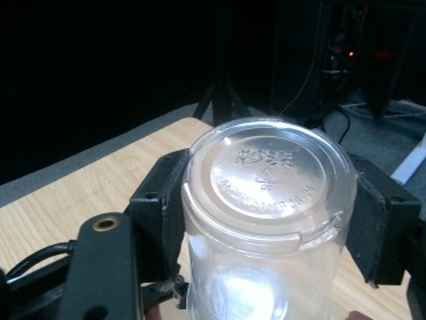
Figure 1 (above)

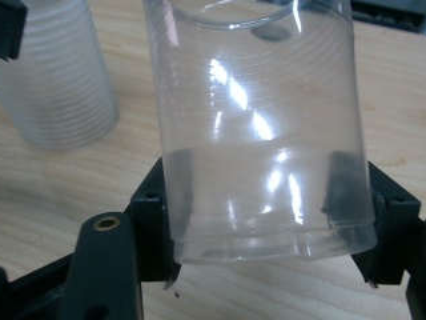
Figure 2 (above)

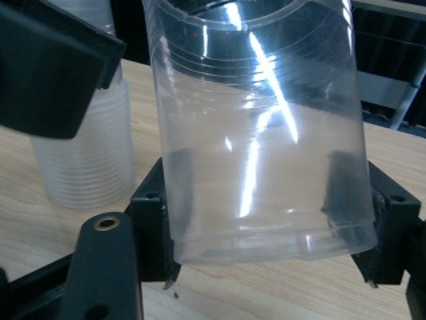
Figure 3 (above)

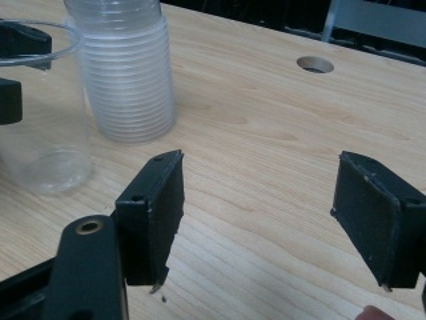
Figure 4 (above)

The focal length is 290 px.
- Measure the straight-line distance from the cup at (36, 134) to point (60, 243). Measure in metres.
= 0.14
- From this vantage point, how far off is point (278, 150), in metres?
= 0.25
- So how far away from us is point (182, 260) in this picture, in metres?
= 0.18
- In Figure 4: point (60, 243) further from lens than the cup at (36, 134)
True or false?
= false
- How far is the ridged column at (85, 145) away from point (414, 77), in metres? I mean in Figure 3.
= 1.64
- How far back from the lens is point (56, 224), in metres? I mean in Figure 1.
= 0.44
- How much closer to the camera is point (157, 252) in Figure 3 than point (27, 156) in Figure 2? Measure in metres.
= 0.13
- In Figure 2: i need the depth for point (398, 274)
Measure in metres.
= 0.08
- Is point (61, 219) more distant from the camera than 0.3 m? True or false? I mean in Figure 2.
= false
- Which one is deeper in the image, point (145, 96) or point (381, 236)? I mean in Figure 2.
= point (145, 96)
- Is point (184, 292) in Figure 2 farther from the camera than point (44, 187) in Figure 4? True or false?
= false
